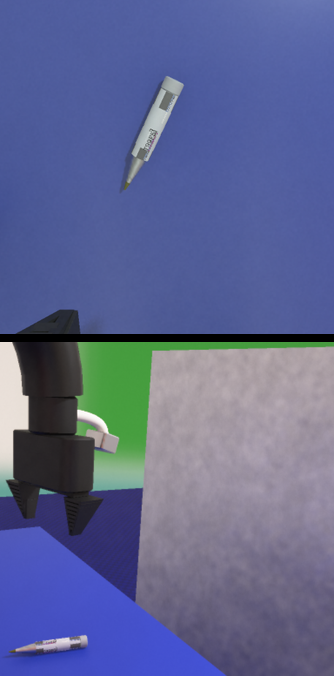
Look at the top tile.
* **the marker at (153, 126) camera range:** 272 mm
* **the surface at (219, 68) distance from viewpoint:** 274 mm
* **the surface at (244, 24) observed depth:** 264 mm
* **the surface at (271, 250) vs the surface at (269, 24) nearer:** the surface at (269, 24)
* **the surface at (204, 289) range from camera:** 341 mm
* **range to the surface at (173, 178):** 304 mm
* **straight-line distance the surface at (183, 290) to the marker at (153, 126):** 183 mm
